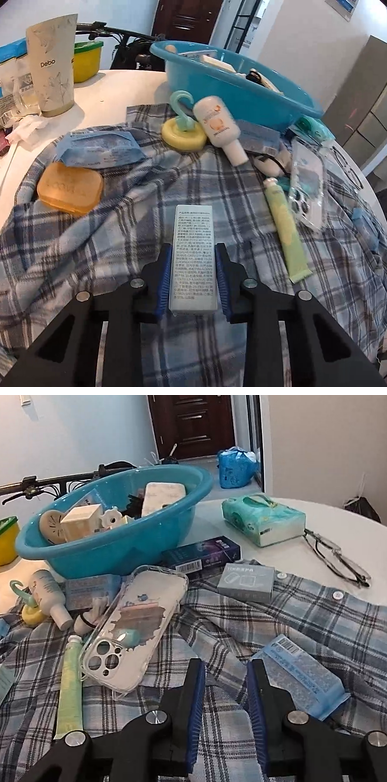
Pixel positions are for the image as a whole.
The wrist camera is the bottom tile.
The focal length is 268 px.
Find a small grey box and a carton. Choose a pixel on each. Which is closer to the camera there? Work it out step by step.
Small grey box: at (244, 581), depth ≈ 30.6 cm
Carton: at (2, 682), depth ≈ 23.6 cm
Depths: 23.6 < 30.6
Answer: carton
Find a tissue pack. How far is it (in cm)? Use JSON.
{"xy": [263, 518], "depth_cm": 37.3}
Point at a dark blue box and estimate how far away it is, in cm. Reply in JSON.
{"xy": [202, 555], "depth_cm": 33.5}
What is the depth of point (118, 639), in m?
0.262
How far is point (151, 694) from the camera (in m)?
0.225
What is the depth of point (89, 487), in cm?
48.3
